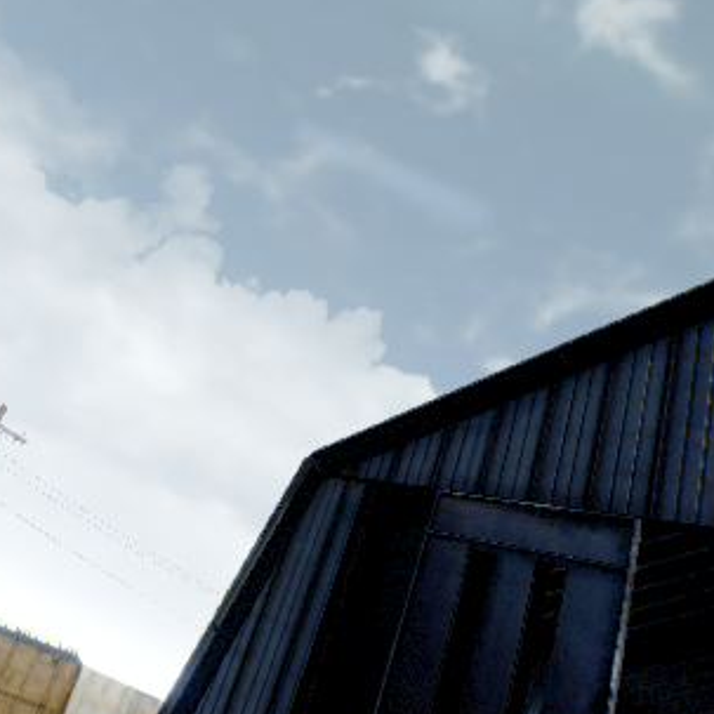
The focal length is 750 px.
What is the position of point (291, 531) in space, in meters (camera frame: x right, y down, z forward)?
(-1.90, 4.55, 21.00)

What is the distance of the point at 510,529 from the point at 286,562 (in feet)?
20.7

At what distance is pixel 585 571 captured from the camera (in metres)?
16.1

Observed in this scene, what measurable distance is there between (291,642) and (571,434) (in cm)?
831

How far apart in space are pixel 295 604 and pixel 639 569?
13.1 m

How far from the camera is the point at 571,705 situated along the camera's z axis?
593 inches

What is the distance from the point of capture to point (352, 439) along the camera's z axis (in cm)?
2124

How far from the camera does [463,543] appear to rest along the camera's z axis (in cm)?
1793

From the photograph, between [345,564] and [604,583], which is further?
[345,564]

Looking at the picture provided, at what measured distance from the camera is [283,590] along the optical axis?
20256 mm

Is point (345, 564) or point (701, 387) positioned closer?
point (701, 387)

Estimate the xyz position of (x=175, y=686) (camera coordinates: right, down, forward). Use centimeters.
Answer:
(-473, 822, 2007)

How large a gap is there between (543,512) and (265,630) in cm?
769

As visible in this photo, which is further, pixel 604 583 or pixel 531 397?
pixel 531 397

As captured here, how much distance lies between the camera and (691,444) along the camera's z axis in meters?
16.4

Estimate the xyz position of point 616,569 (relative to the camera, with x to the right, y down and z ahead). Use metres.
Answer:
(4.81, 3.90, 15.80)

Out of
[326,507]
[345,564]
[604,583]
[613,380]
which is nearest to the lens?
[604,583]

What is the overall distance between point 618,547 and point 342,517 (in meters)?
7.02

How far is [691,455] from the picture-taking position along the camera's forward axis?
16.3 m

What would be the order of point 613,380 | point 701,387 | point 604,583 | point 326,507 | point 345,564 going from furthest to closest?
point 326,507 → point 345,564 → point 613,380 → point 701,387 → point 604,583

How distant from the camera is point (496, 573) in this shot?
1713 cm

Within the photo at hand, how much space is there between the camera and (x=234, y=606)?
20.8 m

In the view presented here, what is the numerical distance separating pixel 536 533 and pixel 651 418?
346 centimetres
